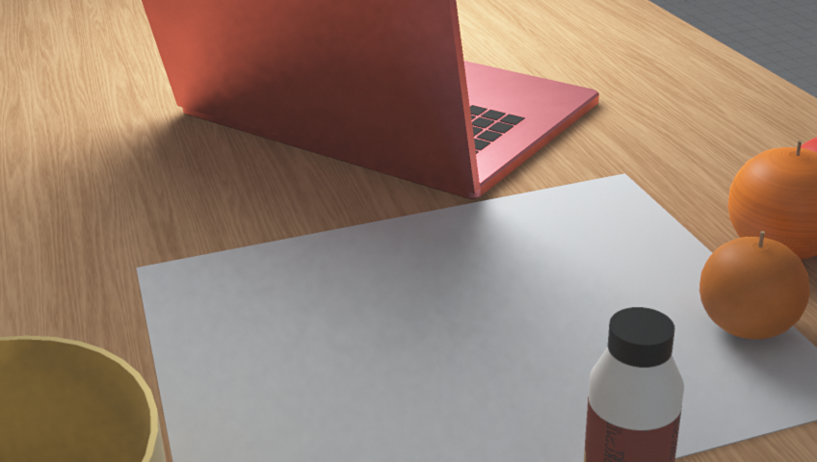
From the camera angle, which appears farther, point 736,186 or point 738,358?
point 736,186

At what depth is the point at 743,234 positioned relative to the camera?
71.9cm

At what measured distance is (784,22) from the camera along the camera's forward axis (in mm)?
2994

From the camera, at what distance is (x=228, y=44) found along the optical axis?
34.39 inches

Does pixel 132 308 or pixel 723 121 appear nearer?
pixel 132 308

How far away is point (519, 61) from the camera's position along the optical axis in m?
1.06

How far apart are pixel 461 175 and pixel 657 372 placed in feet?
1.14

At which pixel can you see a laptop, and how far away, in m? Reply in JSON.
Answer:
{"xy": [361, 86], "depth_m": 0.809}

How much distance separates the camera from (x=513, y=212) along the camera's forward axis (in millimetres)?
801

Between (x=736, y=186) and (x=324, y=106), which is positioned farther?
(x=324, y=106)

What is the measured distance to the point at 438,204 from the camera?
81.7cm

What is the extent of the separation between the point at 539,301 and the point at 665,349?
21.9 cm

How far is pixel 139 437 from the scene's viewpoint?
518mm

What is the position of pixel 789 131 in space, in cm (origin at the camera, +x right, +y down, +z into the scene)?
(32.8, -8.6, 90.5)

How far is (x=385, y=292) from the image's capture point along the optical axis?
71.4cm

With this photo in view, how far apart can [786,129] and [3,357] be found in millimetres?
671

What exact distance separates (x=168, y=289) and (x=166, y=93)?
352mm

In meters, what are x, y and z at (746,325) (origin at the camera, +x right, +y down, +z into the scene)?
(0.202, 0.057, 0.629)
